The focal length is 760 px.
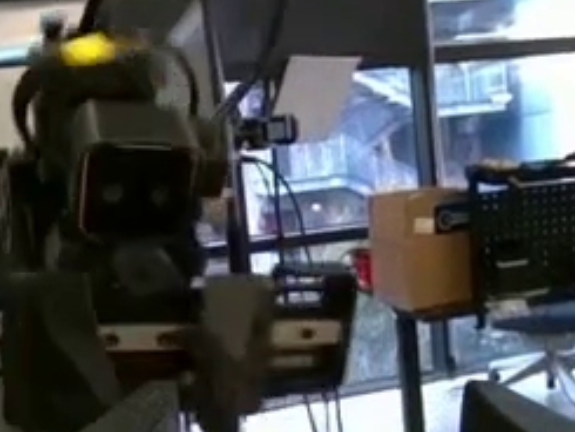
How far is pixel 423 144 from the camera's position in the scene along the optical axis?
3775mm

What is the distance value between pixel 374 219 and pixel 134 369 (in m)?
2.377

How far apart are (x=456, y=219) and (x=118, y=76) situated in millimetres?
2102

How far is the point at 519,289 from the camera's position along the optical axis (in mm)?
2301

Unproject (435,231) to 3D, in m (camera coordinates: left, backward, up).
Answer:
(-0.451, -2.351, -0.051)

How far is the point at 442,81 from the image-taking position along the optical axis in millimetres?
3781

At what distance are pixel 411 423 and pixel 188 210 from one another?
2.564m

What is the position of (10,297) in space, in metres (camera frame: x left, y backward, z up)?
(0.097, -0.261, -0.028)

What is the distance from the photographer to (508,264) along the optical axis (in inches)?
89.98

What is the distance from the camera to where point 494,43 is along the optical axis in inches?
150.31

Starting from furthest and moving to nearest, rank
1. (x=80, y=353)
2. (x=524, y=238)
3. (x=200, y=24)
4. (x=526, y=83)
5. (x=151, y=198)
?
(x=526, y=83) > (x=524, y=238) > (x=200, y=24) > (x=151, y=198) > (x=80, y=353)

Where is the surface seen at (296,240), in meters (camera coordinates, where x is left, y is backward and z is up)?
(-0.042, -3.625, -0.123)

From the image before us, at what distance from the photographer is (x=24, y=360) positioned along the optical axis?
261 millimetres

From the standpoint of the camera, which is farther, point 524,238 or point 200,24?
point 524,238

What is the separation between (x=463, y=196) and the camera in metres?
2.363

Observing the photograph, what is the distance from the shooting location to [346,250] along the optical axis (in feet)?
12.112

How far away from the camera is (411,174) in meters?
3.767

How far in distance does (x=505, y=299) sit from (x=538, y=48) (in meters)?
2.000

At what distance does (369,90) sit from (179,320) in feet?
11.463

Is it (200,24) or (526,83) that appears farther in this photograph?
(526,83)

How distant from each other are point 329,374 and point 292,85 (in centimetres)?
270.9

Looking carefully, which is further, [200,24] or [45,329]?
[200,24]

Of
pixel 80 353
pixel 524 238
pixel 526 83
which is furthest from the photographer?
pixel 526 83
